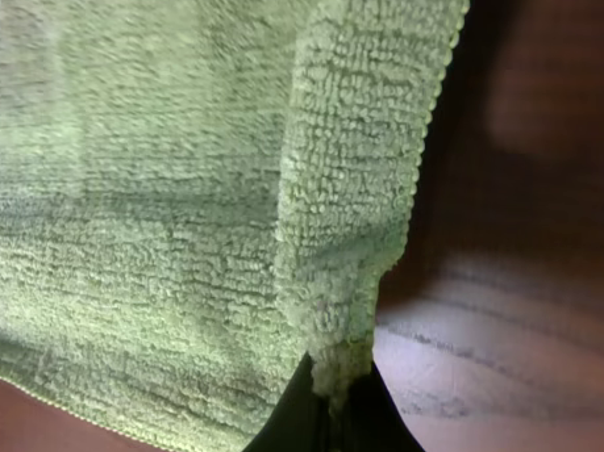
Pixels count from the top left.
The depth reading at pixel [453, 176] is 4.0 inches.
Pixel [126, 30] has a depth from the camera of 5.1 inches.
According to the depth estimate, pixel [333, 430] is 2.6 inches from the camera.
